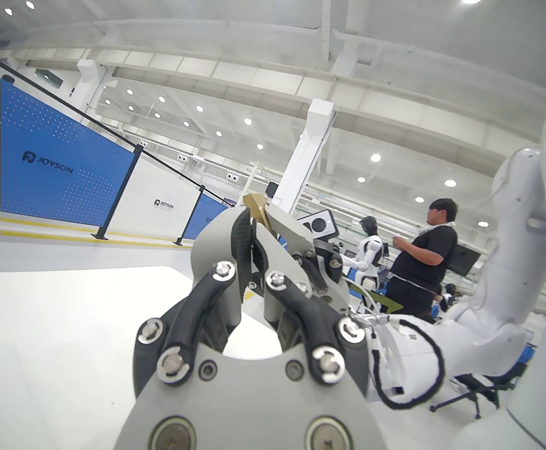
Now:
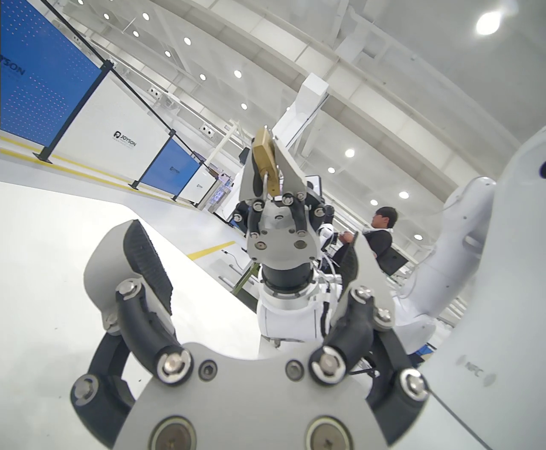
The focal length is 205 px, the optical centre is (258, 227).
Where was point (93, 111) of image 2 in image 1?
[134, 188]
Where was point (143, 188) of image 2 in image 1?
[186, 243]
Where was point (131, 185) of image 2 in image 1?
[176, 242]
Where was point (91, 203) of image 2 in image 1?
[139, 271]
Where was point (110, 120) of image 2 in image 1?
[149, 191]
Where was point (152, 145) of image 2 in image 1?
[187, 203]
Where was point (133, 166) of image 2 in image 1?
[175, 225]
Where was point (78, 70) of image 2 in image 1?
[116, 158]
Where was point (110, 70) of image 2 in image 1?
[141, 152]
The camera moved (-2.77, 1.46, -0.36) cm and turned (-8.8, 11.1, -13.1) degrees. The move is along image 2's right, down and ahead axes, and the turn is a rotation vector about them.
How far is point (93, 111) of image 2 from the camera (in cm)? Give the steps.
In image 1: (134, 188)
Lens distortion: too large to triangulate
Estimated depth ≈ 200.7 cm
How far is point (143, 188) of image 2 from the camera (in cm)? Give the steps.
In image 1: (186, 243)
Lens distortion: small
Corrected for the turn = (186, 243) rotated by (8.8, -11.1, 13.1) degrees = (139, 188)
Disparity in x = 139 - 143 = -4 px, too small to triangulate
Estimated depth ≈ 352.2 cm
